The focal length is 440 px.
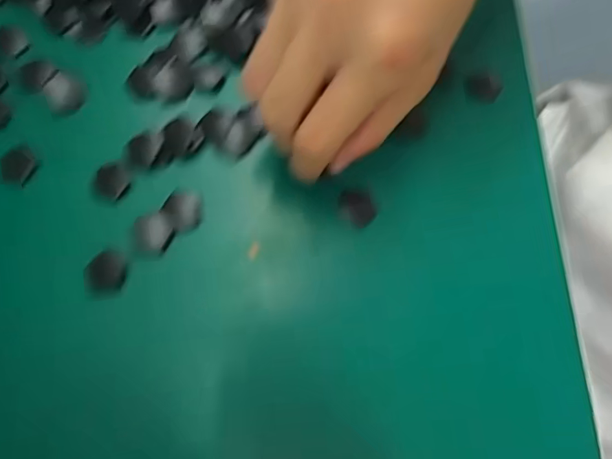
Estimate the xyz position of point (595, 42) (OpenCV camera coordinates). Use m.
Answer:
(0.278, -0.179, 0.425)

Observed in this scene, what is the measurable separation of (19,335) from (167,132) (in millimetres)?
112

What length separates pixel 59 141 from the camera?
0.223 metres

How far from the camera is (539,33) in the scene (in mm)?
429

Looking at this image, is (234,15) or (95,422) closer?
(95,422)

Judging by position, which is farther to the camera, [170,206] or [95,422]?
[170,206]

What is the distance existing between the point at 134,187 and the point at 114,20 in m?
0.105

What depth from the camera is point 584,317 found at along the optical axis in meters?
0.246

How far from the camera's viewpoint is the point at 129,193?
21.2 cm

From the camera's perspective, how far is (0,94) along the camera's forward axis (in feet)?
0.763

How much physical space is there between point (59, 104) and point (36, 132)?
19mm

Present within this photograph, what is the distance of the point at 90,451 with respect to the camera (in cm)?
16.6

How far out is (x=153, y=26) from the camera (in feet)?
0.812

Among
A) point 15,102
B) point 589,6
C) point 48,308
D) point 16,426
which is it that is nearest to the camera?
point 16,426

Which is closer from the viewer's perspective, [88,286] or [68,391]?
[68,391]

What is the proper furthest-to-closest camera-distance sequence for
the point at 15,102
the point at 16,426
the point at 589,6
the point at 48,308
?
the point at 589,6
the point at 15,102
the point at 48,308
the point at 16,426

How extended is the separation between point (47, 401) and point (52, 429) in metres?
0.011

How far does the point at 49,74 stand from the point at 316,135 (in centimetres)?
16.1

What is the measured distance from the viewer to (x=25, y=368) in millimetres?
178

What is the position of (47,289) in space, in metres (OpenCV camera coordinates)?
(-0.113, 0.026, 0.193)

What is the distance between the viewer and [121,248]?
20.3cm

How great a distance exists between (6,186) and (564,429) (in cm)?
29.6

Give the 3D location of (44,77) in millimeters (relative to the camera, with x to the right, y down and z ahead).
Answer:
(-139, -81, 235)
